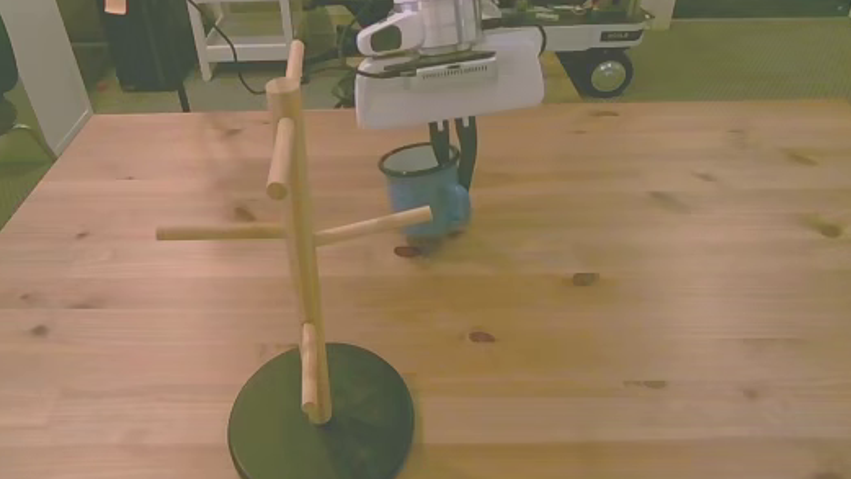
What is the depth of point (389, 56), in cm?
65.1
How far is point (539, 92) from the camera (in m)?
0.68
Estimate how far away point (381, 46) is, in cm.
64.2
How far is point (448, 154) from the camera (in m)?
0.70
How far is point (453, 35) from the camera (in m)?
0.63
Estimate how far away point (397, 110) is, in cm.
67.5
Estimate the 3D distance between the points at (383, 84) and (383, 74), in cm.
1.0
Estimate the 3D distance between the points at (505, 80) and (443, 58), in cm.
7.3
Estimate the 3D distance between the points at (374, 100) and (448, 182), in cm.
12.3
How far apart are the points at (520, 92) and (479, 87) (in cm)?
4.3
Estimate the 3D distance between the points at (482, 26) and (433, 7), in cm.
6.8
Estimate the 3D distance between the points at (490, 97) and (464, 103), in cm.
2.8
